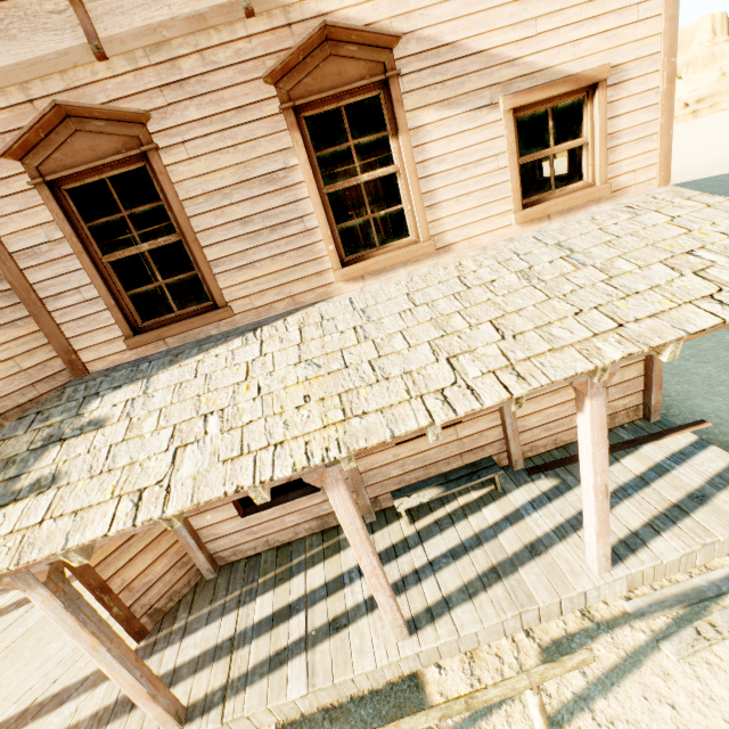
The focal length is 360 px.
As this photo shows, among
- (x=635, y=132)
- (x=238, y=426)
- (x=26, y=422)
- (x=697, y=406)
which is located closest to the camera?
(x=238, y=426)

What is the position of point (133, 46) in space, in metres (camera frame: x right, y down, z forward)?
(-2.10, -2.90, 3.32)

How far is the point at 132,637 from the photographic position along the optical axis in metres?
4.89

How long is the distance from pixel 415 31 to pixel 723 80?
11892cm

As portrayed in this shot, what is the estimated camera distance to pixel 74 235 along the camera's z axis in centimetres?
379

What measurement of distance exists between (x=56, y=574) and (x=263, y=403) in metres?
2.29

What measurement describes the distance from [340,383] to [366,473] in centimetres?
279

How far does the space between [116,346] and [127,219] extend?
1452mm

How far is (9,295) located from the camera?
387 cm

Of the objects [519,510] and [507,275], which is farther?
[519,510]

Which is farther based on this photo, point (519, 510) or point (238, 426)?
point (519, 510)

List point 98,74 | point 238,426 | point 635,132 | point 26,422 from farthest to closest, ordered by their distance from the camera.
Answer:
point 635,132, point 26,422, point 98,74, point 238,426

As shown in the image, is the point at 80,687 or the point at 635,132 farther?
the point at 80,687

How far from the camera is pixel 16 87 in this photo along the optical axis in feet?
10.9

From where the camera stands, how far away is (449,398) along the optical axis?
9.21 feet

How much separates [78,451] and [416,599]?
4022 millimetres

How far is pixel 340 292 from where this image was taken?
4.48 m

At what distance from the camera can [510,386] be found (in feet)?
9.02

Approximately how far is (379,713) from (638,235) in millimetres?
5858

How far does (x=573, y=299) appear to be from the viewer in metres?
3.36

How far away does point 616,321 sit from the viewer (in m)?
3.00

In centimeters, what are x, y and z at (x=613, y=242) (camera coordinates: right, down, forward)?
(268, -132, 393)

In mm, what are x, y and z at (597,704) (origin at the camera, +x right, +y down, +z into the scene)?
(2255, 3292, 3529)
